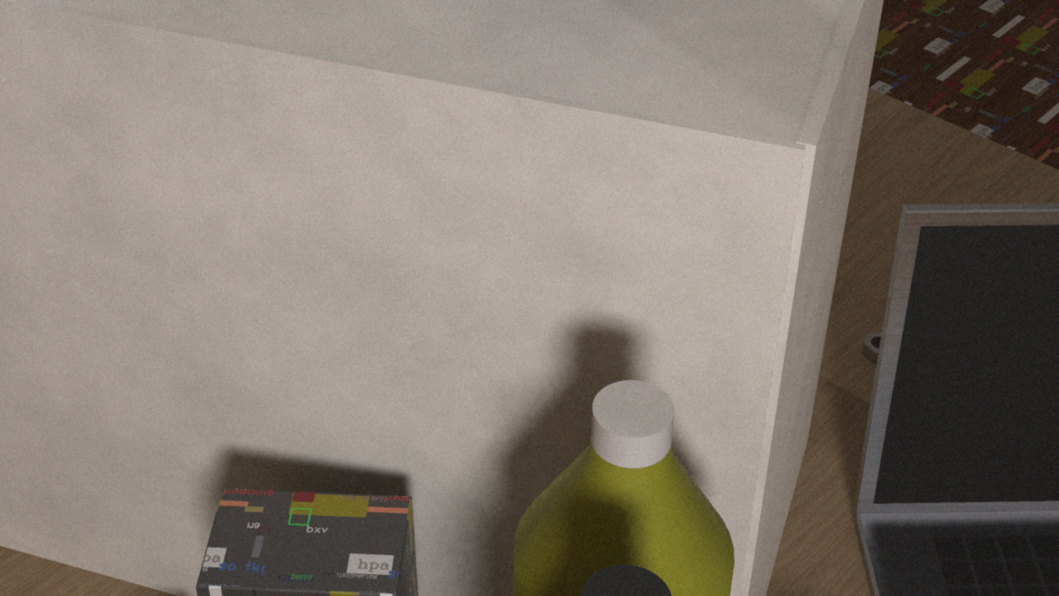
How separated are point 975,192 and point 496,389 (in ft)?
2.026

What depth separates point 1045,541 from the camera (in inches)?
36.00

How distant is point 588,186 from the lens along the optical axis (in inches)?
24.32

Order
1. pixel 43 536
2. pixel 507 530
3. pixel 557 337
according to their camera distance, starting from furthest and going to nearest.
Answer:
pixel 43 536, pixel 507 530, pixel 557 337

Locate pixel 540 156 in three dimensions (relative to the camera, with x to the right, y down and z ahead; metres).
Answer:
(0.004, -0.056, 0.616)

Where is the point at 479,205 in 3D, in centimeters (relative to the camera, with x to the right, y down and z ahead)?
(-2.1, -3.8, 64.2)

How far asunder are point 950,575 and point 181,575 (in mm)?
437

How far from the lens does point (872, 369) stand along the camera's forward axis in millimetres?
1045

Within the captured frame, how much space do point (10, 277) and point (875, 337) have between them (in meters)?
0.567

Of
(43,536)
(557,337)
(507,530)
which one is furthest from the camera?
(43,536)

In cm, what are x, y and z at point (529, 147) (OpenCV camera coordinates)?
(0.0, -5.9, 61.5)

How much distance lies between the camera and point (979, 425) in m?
0.894

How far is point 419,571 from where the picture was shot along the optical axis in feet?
2.657

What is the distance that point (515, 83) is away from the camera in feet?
1.996

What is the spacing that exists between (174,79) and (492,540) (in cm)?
27.7

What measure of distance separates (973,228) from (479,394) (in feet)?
0.942

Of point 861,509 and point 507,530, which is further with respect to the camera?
point 861,509

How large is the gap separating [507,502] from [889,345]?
24.5 cm

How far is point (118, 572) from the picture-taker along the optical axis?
902 millimetres

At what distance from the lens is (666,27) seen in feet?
2.103

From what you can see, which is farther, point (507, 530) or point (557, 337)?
point (507, 530)

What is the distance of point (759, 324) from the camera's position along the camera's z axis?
24.96 inches
